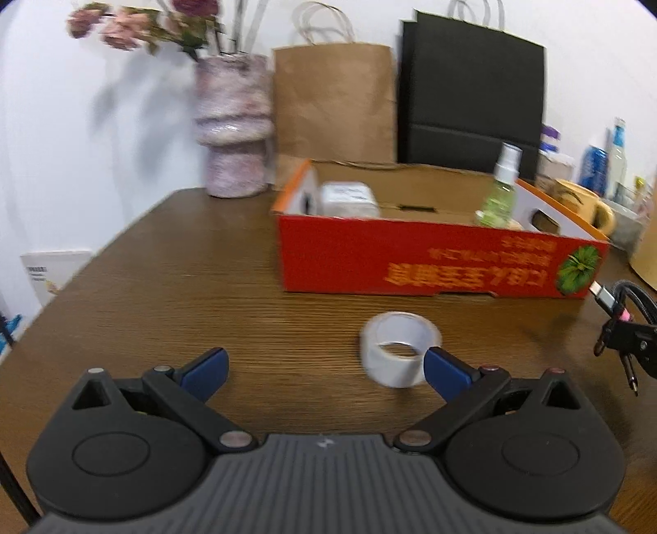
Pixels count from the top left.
Operator: what depth is the spot at (548, 102) at
[A] 46.0 cm [B] 26.2 cm
Robot: A
Operator: The spot at (573, 233) or the spot at (582, 263), which one's closer?
[A] the spot at (573, 233) [B] the spot at (582, 263)
Robot: B
Operator: i need the depth for the spot at (287, 199)
[A] 25.2 cm [B] 12.2 cm [C] 2.9 cm [D] 6.0 cm
Robot: A
Operator: What's the depth to the spot at (453, 272)?
[A] 113.7 cm [B] 23.8 cm [C] 52.0 cm
Robot: B
Operator: How far does the spot at (290, 243) lie from the point of view of this shot?
[A] 23.0 cm [B] 12.2 cm
Robot: A
Operator: the camera and the spot at (347, 290) more than 30 cm apart?
[A] Yes [B] No
Robot: B
